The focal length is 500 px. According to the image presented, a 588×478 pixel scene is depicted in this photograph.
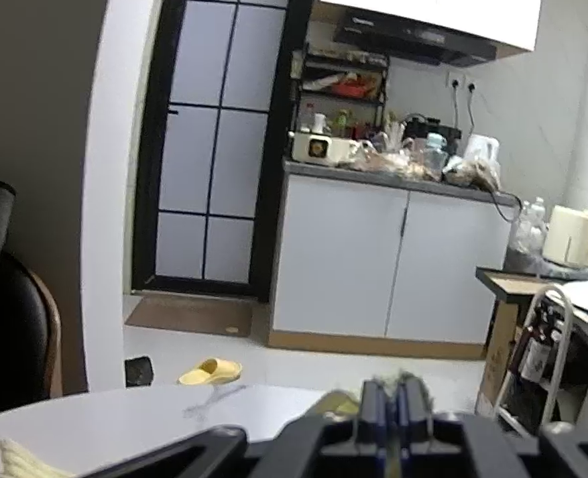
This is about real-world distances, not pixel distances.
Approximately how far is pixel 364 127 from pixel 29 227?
5.874ft

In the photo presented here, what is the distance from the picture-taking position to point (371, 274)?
1983mm

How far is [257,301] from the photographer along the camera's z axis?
2.52 meters

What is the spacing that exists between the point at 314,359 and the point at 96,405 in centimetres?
170.8

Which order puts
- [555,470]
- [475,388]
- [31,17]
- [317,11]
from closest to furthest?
[555,470], [31,17], [475,388], [317,11]

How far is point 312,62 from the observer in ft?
7.22

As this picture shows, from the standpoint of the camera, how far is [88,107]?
647mm

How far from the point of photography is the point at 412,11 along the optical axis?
185.3cm

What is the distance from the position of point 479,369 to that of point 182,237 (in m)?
1.55

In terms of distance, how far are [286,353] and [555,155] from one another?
1.74 m

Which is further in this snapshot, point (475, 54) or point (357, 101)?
point (357, 101)

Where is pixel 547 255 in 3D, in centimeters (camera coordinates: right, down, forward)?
(109.2, 6.3, 195.3)

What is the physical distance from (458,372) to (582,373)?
90.5cm

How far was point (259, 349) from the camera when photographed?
204.5cm

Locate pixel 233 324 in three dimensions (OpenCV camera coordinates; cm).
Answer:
(-28.4, 38.9, 226.0)

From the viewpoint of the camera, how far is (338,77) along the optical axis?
7.233ft

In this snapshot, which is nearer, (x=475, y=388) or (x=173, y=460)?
(x=173, y=460)

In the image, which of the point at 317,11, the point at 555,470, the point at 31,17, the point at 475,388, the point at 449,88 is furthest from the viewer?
the point at 449,88

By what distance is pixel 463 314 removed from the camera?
203.5 cm

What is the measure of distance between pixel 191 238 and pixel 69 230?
1.79 m

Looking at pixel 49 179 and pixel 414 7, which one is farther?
pixel 414 7

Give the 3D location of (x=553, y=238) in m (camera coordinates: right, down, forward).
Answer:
(1.109, -0.015, 1.929)

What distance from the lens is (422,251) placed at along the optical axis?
77.31 inches
